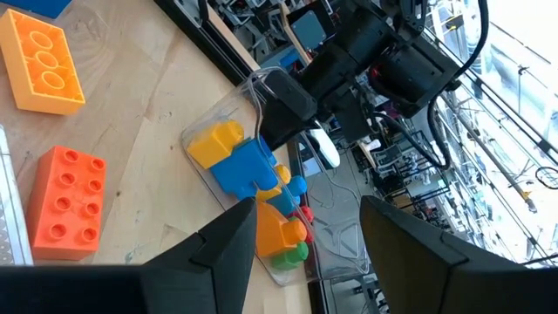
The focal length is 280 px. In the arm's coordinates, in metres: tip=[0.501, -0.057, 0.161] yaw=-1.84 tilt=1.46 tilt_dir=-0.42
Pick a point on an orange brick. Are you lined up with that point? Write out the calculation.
Orange brick: pixel (64, 208)
Spot straight below the gripper: below the picture
Offset right in the picture ≈ -0.049 m
Offset up in the picture ≈ 0.035 m
Picture right, in the arm's axes = (cos(yaw), sin(yaw)) = (cos(-1.84), sin(-1.84)) = (-0.266, -0.964)
Picture up, in the arm's axes = (-sin(yaw), cos(yaw)) = (0.964, -0.266)
Move = offset right × picture right + offset up × picture up = -0.049 × (-0.266, -0.964) + 0.035 × (0.964, -0.266) = (0.047, 0.038) m
New position = tip + move = (0.501, -0.057) + (0.047, 0.038) = (0.548, -0.019) m
Length of the move = √(0.047² + 0.038²) = 0.060 m
Lined up (within 0.02 m)? 0.060 ≥ 0.02, so no
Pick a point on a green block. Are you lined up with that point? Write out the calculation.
Green block: pixel (285, 261)
Spot straight below the gripper: below the picture
Offset right in the picture ≈ 0.171 m
Offset up in the picture ≈ 0.144 m
Picture right, in the arm's axes = (cos(yaw), sin(yaw)) = (cos(-1.84), sin(-1.84)) = (-0.266, -0.964)
Picture up, in the arm's axes = (-sin(yaw), cos(yaw)) = (0.964, -0.266)
Move = offset right × picture right + offset up × picture up = 0.171 × (-0.266, -0.964) + 0.144 × (0.964, -0.266) = (0.093, -0.203) m
New position = tip + move = (0.501, -0.057) + (0.093, -0.203) = (0.594, -0.260) m
Length of the move = √(0.093² + (-0.203)²) = 0.223 m
Lined up (within 0.02 m)? 0.223 ≥ 0.02, so no
